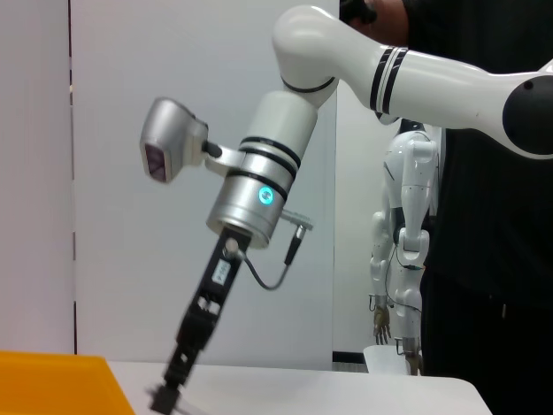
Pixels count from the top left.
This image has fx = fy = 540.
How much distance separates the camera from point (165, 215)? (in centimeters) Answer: Approximately 82.4cm.
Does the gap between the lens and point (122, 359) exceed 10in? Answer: Yes.
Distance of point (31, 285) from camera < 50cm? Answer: No.
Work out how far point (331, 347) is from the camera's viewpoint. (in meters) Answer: I'd estimate 0.825m.
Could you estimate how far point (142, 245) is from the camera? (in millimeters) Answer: I'd say 829mm.
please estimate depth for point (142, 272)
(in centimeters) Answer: It's roughly 83.2cm from the lens.
